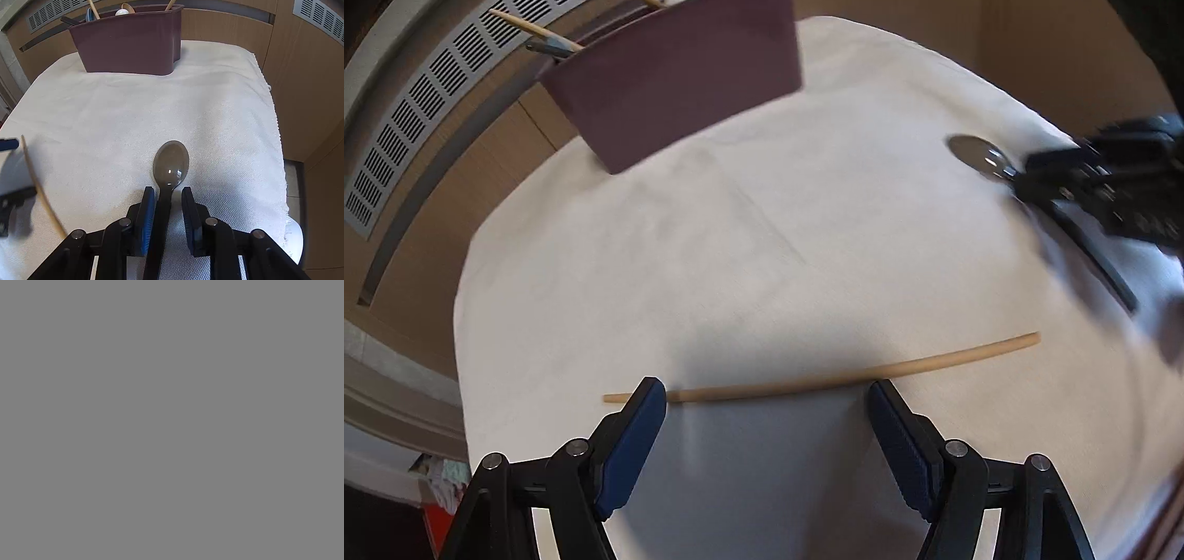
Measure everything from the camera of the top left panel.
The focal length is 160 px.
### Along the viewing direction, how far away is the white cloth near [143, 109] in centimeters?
20.3

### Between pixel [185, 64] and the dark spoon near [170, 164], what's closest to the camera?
dark spoon near [170, 164]

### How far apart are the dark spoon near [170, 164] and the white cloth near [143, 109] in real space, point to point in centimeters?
9.8

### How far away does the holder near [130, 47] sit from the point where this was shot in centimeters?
19.8

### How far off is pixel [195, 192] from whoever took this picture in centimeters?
12.6

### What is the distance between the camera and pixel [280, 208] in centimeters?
11.0

